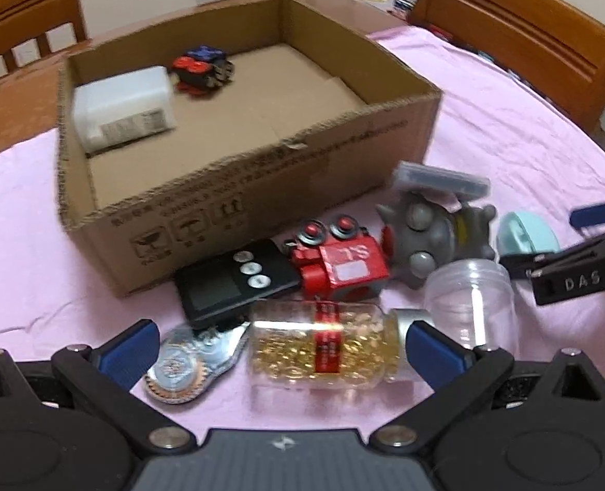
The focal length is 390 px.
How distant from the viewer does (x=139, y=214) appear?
0.178m

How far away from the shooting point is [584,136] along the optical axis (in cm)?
34.9

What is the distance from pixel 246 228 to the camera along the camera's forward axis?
232 millimetres

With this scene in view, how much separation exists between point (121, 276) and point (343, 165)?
150 mm

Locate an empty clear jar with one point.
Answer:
(471, 299)

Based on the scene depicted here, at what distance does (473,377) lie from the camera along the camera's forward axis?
83 millimetres

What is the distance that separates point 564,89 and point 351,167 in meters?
0.410

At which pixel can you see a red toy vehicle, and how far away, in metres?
(339,265), 0.214 metres

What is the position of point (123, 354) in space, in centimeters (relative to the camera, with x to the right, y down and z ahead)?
(-5.5, 3.4, 10.6)

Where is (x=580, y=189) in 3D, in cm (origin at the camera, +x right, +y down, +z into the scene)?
(26.9, -5.1, 29.7)

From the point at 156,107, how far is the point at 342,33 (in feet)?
0.572

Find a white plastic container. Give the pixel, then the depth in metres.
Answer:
(122, 108), 0.260 metres

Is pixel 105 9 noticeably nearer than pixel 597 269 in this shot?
No

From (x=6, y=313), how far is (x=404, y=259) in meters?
0.267

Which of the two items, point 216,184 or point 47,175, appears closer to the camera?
point 216,184

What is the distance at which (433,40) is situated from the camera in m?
0.453

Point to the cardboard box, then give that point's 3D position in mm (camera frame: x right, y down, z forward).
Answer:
(236,190), at (-35, -29, 203)

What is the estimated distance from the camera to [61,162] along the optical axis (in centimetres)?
18.8

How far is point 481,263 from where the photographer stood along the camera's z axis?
7.56 inches

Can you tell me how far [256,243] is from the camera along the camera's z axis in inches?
9.51

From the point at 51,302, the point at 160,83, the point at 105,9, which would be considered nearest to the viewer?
the point at 51,302
